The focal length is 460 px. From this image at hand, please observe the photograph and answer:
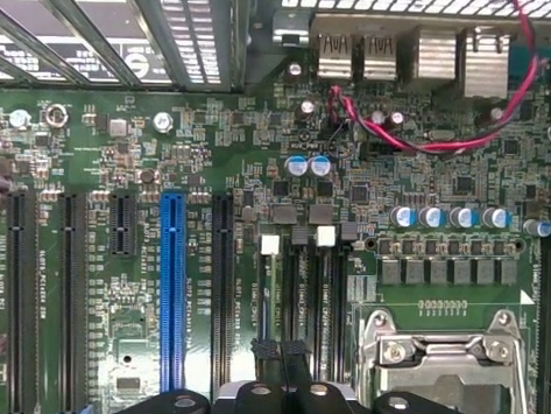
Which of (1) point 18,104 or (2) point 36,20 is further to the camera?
(1) point 18,104

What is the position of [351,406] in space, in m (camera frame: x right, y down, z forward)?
(0.018, 0.047, 0.108)

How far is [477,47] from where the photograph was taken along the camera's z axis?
172 millimetres

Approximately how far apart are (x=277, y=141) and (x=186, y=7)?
0.093 metres

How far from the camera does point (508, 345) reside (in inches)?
7.89

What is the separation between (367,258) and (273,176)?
0.054 meters

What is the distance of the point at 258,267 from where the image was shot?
0.640 ft

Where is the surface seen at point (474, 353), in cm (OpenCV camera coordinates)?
(8.7, 6.4, 20.2)

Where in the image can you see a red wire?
(449, 146)

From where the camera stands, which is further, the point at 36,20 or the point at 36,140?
the point at 36,140

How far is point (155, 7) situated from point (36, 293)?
13.6 cm

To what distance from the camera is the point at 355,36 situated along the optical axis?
180 mm

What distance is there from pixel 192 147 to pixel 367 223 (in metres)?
0.082

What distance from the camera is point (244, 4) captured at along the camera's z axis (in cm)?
11.0

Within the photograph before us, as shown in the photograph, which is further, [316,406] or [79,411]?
[79,411]

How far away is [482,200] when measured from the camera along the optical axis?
0.204 m

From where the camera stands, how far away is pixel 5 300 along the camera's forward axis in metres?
0.186

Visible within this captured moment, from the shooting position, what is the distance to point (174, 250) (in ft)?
0.608

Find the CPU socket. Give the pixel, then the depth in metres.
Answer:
(443,363), 0.196 metres
